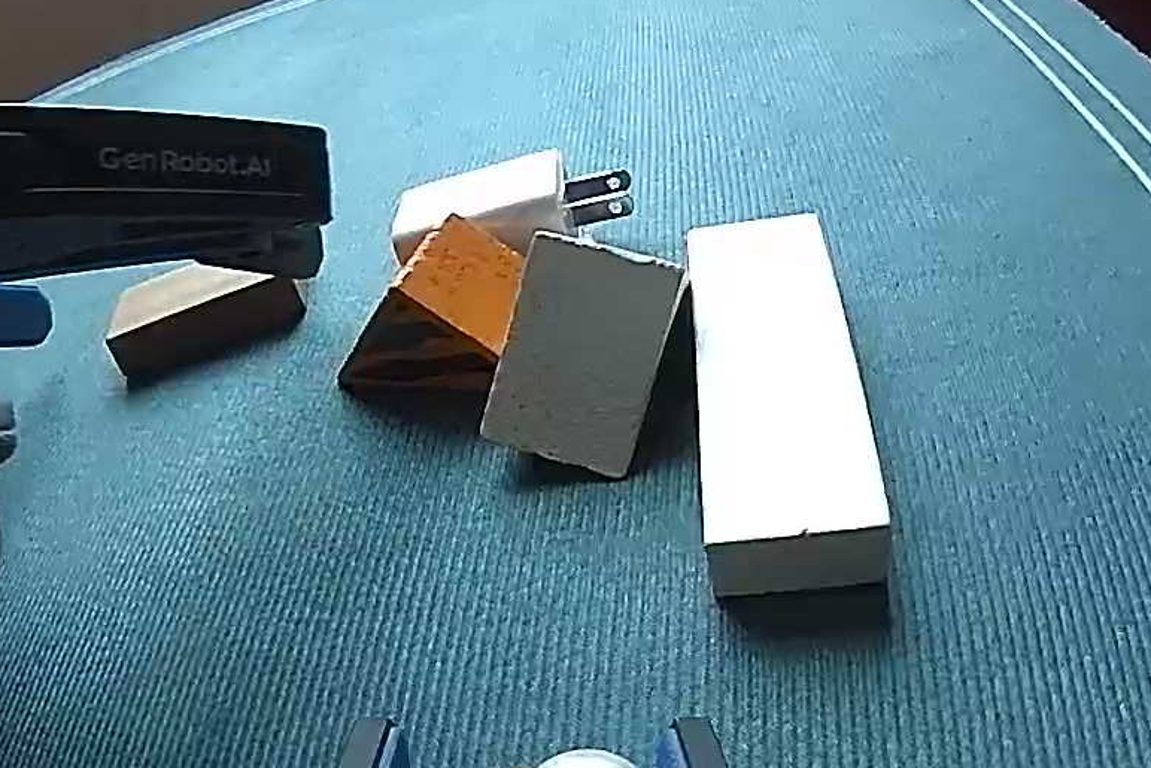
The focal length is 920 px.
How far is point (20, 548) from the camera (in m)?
0.208
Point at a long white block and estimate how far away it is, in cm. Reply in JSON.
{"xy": [795, 509], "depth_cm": 13.9}
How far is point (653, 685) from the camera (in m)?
0.142
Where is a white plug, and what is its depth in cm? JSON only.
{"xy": [513, 199], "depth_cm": 20.9}
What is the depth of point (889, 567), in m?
0.145
